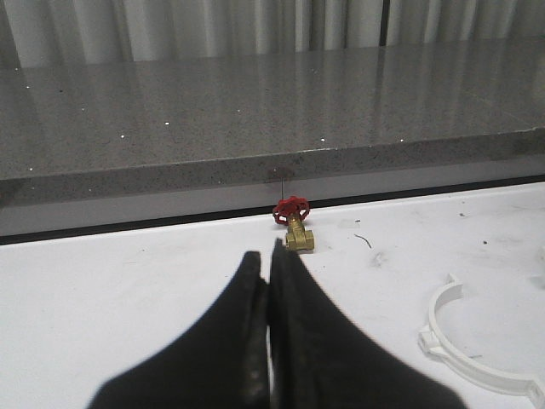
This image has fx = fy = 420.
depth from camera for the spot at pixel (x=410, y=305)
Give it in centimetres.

Maybe 45.0 cm.

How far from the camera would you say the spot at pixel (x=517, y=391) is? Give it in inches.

It's roughly 14.0 in from the lens.

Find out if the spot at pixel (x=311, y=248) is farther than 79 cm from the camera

No

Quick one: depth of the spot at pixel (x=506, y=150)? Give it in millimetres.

The camera is 622 mm from the spot at pixel (x=506, y=150).

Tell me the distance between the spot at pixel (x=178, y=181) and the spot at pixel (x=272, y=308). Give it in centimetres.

My estimate is 47.6 cm.

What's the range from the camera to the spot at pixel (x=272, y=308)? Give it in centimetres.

11.2 cm, roughly.

